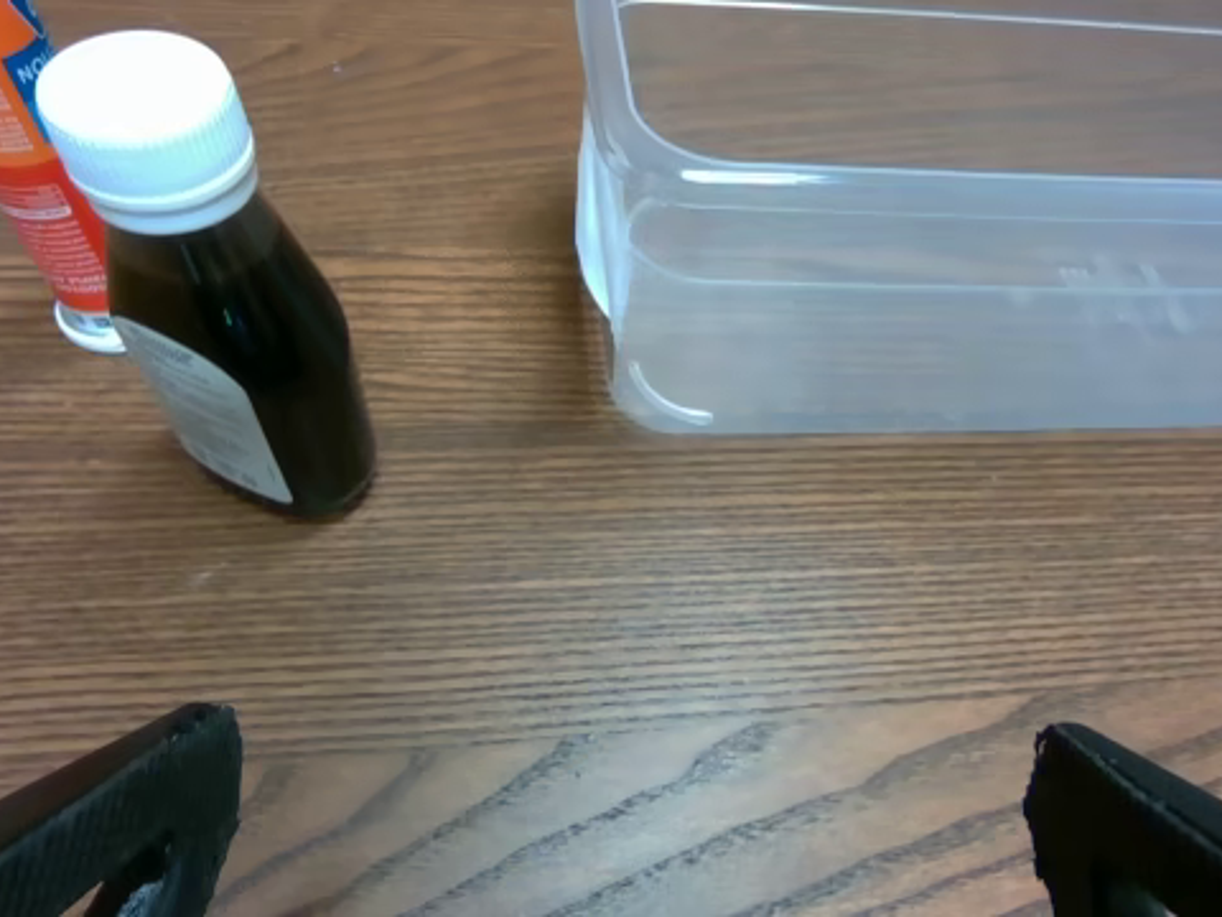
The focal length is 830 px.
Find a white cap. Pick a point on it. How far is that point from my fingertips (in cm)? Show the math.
Where the fingertips would meet: at (624, 754), depth ≈ 9.5 cm
White cap: at (138, 105), depth ≈ 12.8 cm
Ahead = object depth − fingertip depth = 12.8 − 9.5 = 3.3 cm
Right of the fingertips ≈ -7.6 cm
Down from the fingertips ≈ -8.9 cm
Distance = √(ahead² + right² + down²) = √(3.3² + (-7.6)² + (-8.9)²) = 12.2 cm
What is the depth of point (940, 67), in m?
0.37
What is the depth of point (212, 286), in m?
0.15
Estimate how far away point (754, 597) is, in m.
0.21
